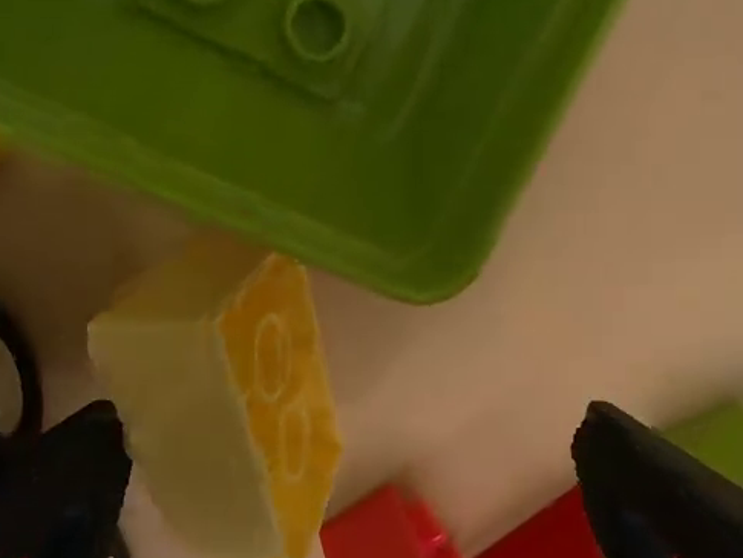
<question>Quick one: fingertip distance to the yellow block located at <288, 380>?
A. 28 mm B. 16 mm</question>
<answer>B. 16 mm</answer>
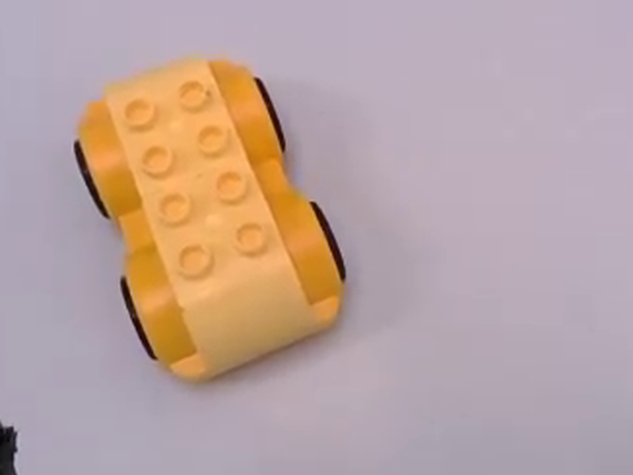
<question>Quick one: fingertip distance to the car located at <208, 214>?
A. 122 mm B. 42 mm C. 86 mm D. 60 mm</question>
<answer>A. 122 mm</answer>
